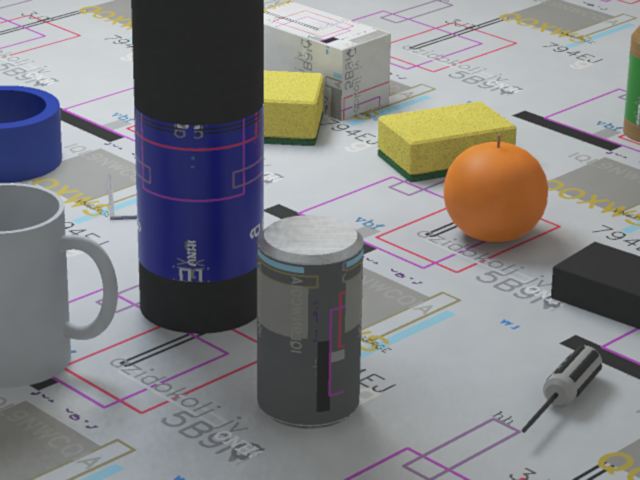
Estimate the distance from the camera to the spot at <161, 137>. Give it in m. No need to be exact. Answer in a sentence.
Answer:
Seen from the camera, the spot at <161, 137> lies at a depth of 1.3 metres.
Estimate the distance from the camera to the can @ <309, 320>. Give it in m. No need to be exact. Answer in a sentence.
Answer:
Seen from the camera, the can @ <309, 320> lies at a depth of 1.2 metres.
Estimate the distance from the camera to the spot at <76, 354>. Give it in m. No need to be exact. Answer in a sentence.
Answer:
Seen from the camera, the spot at <76, 354> lies at a depth of 1.3 metres.
